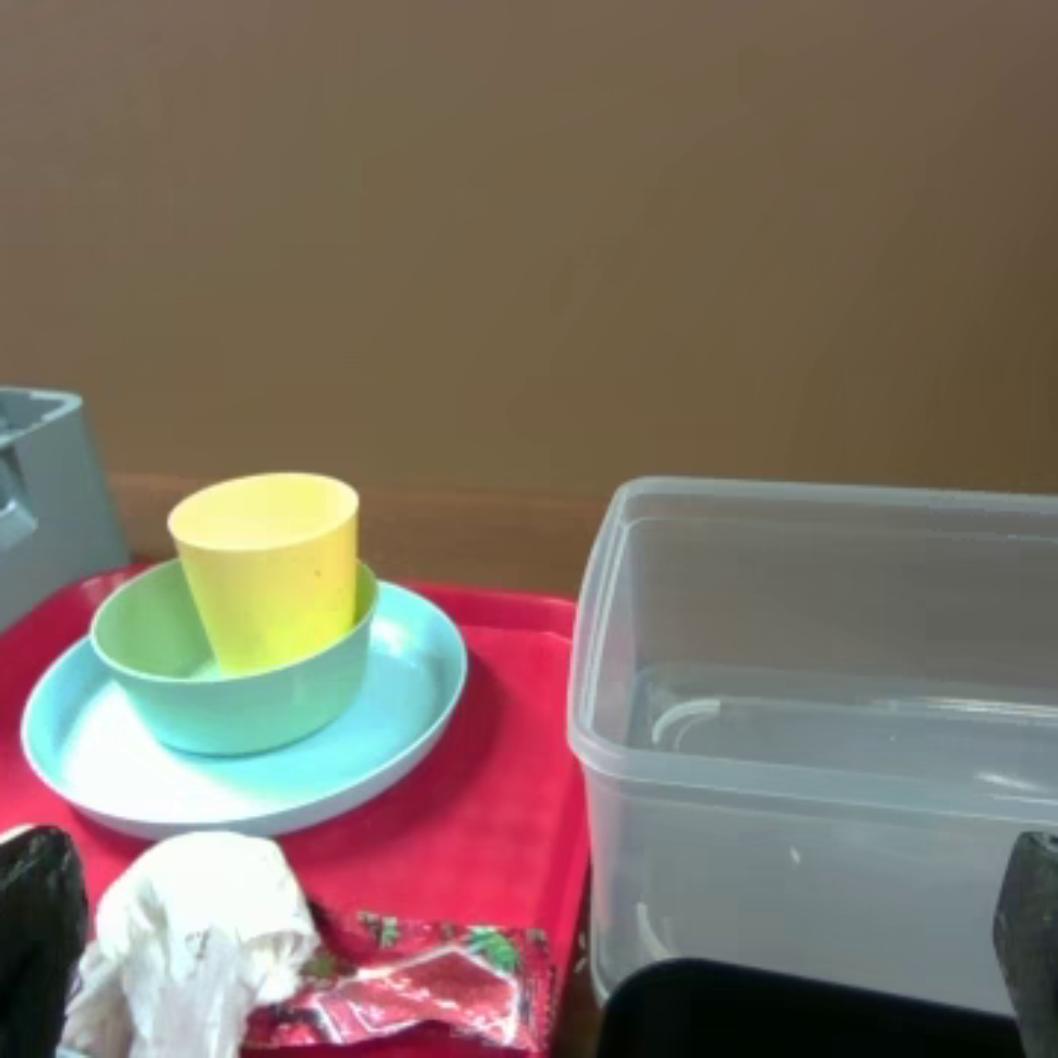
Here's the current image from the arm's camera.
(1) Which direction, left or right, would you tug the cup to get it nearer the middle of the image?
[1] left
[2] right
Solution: 2
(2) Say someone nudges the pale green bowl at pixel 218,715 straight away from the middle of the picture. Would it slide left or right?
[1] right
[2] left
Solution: 2
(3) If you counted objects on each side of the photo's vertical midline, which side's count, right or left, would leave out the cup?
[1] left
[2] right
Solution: 2
